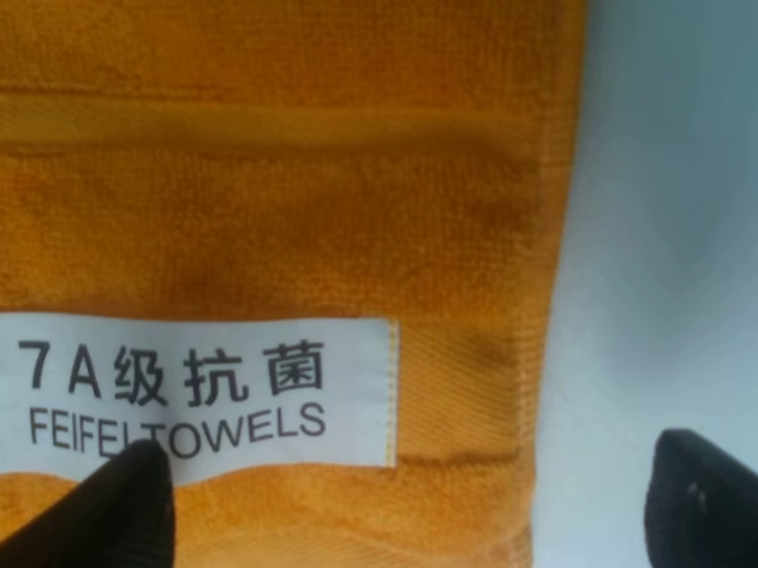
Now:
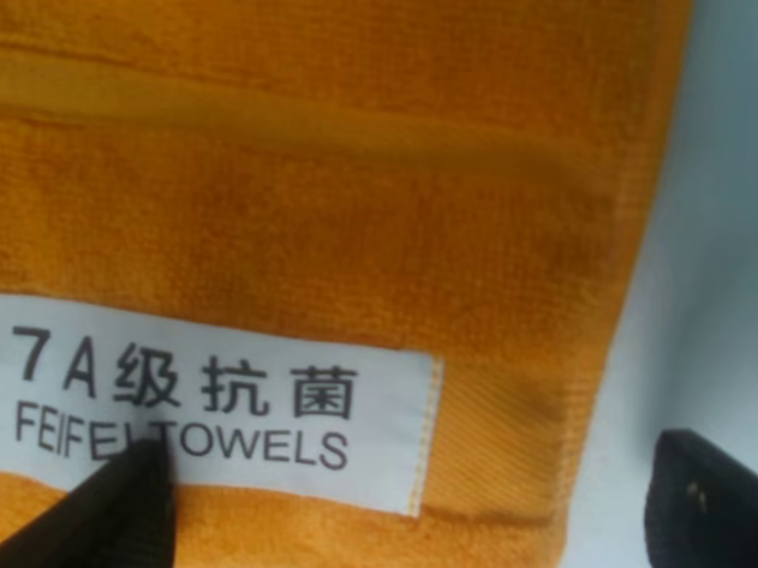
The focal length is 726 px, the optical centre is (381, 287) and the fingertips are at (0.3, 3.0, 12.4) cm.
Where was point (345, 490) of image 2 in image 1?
[327, 452]
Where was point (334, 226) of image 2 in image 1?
[290, 214]
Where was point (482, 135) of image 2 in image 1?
[413, 117]
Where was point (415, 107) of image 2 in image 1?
[351, 100]
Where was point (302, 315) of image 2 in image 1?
[268, 297]
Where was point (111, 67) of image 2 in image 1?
[82, 97]
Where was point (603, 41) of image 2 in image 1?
[509, 19]
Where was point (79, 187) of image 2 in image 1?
[65, 208]
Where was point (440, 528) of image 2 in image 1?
[415, 474]
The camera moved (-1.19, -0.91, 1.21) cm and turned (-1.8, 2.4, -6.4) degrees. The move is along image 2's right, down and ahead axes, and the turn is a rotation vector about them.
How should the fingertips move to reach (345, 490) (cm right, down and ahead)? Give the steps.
In image 1: (327, 452)
Lens distortion: small
With the camera's turn undone = (327, 452) rotated by (1.8, -2.4, 6.4) degrees = (280, 420)
Parallax in y = 420 - 490 = -70 px
Pixels from centre = 420 - 287 = 133 px
Depth = (focal length * move down - pixels from centre * move ahead) / parallax = (726 * (-0.91) - 133 * 1.21) / (-70) = (-660.66 - 160.93) / (-70) = -821.59 / (-70) = 11.7 cm
Right of the camera = (x - centre x) * depth / focal length = (345 - 381) * 11.7 / 726 = -0.6 cm
Down from the camera = (y - centre y) * depth / focal length = (490 - 287) * 11.7 / 726 = 3.3 cm
Offset = (right, down, depth) - fingertips = (-0.6, 3.3, 11.7) - (0.3, 3.0, 12.4) = (-0.9, 0.3, -0.7) cm
Would the fingertips close on that exact spot? yes
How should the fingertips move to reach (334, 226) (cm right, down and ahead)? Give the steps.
In image 1: (290, 214)
Lens distortion: small
With the camera's turn undone = (290, 214) rotated by (1.8, -2.4, 6.4) degrees = (269, 179)
Parallax in x = 269 - 334 = -65 px
Pixels from centre = 269 - 381 = -112 px
Depth = (focal length * move right - pixels from centre * move ahead) / parallax = (726 * (-1.19) - (-112) * 1.21) / (-65) = (-863.94 - (-135.52)) / (-65) = -728.42 / (-65) = 11.2 cm
Right of the camera = (x - centre x) * depth / focal length = (334 - 381) * 11.2 / 726 = -0.7 cm
Down from the camera = (y - centre y) * depth / focal length = (226 - 287) * 11.2 / 726 = -0.9 cm
Offset = (right, down, depth) - fingertips = (-0.7, -0.9, 11.2) - (0.3, 3.0, 12.4) = (-1.0, -3.9, -1.2) cm
Would the fingertips close on that exact spot? no
